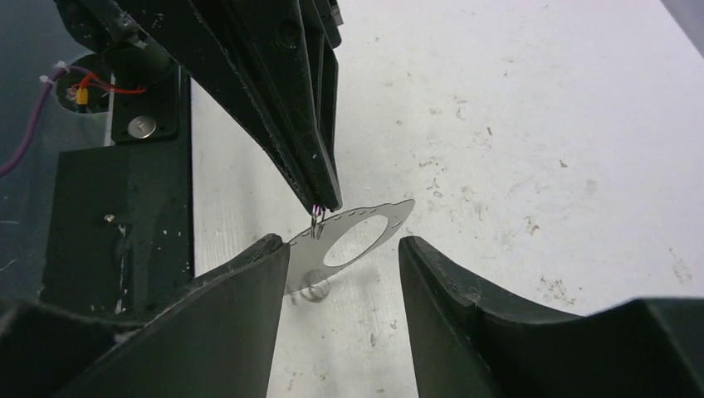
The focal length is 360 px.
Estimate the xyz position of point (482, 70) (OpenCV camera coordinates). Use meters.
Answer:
(0.176, -0.169, 0.474)

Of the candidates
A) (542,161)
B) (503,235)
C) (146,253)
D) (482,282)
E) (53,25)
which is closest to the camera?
(482,282)

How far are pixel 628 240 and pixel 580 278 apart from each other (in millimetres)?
78

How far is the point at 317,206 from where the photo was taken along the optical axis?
0.529 feet

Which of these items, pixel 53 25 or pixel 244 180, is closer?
pixel 244 180

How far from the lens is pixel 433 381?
9.9cm

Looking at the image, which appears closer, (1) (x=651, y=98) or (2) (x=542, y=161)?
(2) (x=542, y=161)

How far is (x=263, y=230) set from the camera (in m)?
0.37

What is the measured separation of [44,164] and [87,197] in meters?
0.07

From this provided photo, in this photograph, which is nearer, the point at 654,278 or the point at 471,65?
the point at 654,278

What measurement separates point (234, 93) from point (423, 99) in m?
0.35

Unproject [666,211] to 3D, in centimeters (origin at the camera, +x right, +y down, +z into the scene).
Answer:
(35.9, 1.5, 40.3)

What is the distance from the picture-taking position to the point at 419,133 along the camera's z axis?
42.6 centimetres

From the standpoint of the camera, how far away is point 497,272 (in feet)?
1.19

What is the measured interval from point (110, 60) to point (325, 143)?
347 millimetres

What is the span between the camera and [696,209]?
0.41 m

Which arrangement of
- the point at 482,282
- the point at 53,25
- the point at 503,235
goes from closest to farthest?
the point at 482,282 → the point at 503,235 → the point at 53,25

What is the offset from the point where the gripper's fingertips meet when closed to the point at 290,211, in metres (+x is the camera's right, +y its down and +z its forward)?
(-0.058, -0.004, 0.227)

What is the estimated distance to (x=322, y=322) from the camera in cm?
33.3

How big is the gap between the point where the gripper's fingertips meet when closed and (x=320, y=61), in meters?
0.08

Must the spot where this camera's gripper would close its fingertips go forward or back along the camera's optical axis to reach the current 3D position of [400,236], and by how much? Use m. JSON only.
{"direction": "forward", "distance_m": 0.223}

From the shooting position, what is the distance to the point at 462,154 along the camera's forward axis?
1.370ft

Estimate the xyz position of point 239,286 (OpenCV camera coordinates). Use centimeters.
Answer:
(-2.8, 2.3, 9.2)

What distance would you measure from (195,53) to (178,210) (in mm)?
286

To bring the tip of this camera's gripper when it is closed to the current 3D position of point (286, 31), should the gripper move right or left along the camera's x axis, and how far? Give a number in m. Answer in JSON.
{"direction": "left", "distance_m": 0.018}

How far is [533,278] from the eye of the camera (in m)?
0.36

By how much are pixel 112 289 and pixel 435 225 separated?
12.57 inches
